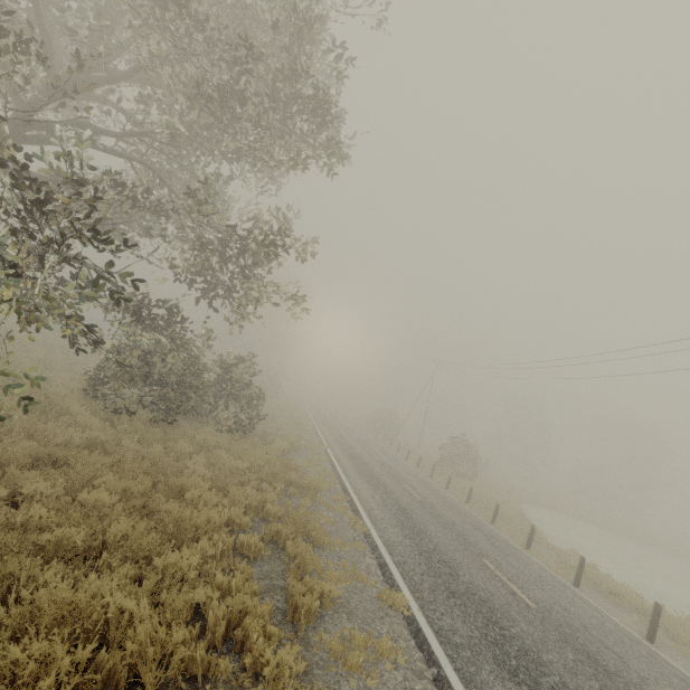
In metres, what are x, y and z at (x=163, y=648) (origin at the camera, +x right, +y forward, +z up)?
(-2.09, 4.13, -3.51)

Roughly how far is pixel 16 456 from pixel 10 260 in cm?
372

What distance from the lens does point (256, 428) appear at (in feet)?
56.9

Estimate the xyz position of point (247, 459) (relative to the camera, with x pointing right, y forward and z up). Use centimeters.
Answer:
(-320, 1180, -378)

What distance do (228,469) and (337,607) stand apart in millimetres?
6039

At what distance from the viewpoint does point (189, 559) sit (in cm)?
531

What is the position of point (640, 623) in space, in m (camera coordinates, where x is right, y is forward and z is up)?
(9.17, 10.92, -8.67)

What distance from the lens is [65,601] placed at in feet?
12.7

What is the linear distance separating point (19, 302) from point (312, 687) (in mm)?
6319

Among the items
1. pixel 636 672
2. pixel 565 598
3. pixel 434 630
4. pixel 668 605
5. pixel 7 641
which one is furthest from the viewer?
pixel 668 605

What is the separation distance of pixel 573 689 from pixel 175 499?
8.08m

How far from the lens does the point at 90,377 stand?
12.2 meters

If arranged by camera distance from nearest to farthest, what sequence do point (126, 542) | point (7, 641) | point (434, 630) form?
point (7, 641) < point (126, 542) < point (434, 630)

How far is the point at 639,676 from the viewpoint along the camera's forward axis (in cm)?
696

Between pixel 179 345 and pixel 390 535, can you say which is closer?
pixel 390 535

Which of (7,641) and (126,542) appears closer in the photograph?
(7,641)

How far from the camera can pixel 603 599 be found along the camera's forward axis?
11.9 metres

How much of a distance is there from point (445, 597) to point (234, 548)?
14.8 ft

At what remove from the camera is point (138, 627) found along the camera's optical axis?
3676 millimetres

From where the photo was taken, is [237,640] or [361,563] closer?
[237,640]

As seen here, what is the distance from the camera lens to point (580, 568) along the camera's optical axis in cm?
1224
